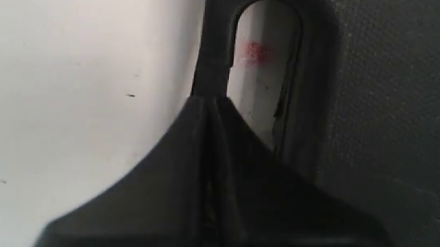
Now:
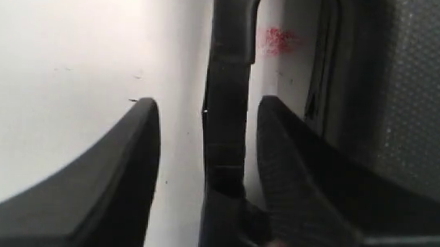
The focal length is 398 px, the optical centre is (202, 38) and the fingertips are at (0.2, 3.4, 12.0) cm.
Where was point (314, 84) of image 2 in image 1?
[283, 90]
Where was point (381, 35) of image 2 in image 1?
[328, 49]
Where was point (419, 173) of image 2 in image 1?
[353, 163]
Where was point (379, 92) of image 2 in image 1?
[325, 95]
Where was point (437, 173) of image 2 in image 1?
[367, 163]
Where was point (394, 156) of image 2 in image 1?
[335, 147]
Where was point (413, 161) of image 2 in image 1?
[349, 151]
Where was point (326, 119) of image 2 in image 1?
[287, 116]
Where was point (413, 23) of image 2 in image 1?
[352, 41]
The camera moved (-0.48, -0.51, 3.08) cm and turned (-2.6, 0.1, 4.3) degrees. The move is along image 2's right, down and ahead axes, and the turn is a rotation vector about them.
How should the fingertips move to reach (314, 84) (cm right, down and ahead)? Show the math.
Same point in image 1: (283, 90)
Lens distortion: small
With the camera's turn undone = (283, 90) rotated by (2.6, -0.1, -4.3) degrees = (285, 66)
Parallax in x = 285 - 314 = -29 px
Pixels from centre = 285 - 202 = 83 px
Depth = (focal length * move right - pixels from centre * move ahead) / parallax = (398 * (-0.48) - 83 * 3.08) / (-29) = (-191.04 - 255.64) / (-29) = -446.68 / (-29) = 15.4 cm
Right of the camera = (x - centre x) * depth / focal length = (314 - 202) * 15.4 / 398 = 4.3 cm
Down from the camera = (y - centre y) * depth / focal length = (84 - 38) * 15.4 / 398 = 1.8 cm
From the fingertips = (right, down, depth) - fingertips = (4.3, 1.8, 15.4) - (0.2, 3.4, 12.0) = (4.1, -1.6, 3.4) cm
Between the fingers? no
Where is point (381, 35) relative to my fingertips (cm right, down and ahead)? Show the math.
Same point in image 1: (328, 49)
Lens distortion: small
With the camera's turn undone = (328, 49) rotated by (2.6, -0.1, -4.3) degrees = (327, 22)
Parallax in x = 327 - 381 = -54 px
Pixels from centre = 327 - 202 = 125 px
Depth = (focal length * move right - pixels from centre * move ahead) / parallax = (398 * (-0.48) - 125 * 3.08) / (-54) = (-191.04 - 385) / (-54) = -576.04 / (-54) = 10.7 cm
Right of the camera = (x - centre x) * depth / focal length = (381 - 202) * 10.7 / 398 = 4.8 cm
Down from the camera = (y - centre y) * depth / focal length = (35 - 38) * 10.7 / 398 = -0.1 cm
From the fingertips = (right, down, depth) - fingertips = (4.8, -0.1, 10.7) - (0.2, 3.4, 12.0) = (4.6, -3.5, -1.3) cm
Between the fingers? no
